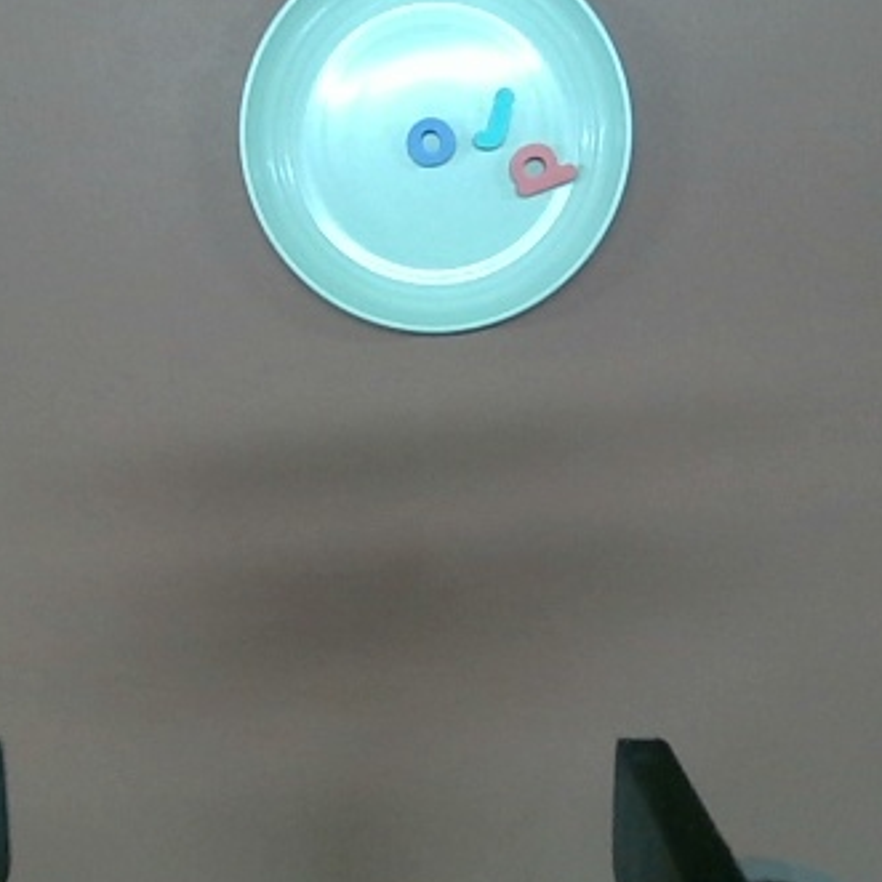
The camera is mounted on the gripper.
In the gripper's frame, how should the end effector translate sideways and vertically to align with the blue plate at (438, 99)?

right 1.6 in, up 6.7 in

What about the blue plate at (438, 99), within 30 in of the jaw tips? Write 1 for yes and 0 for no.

1

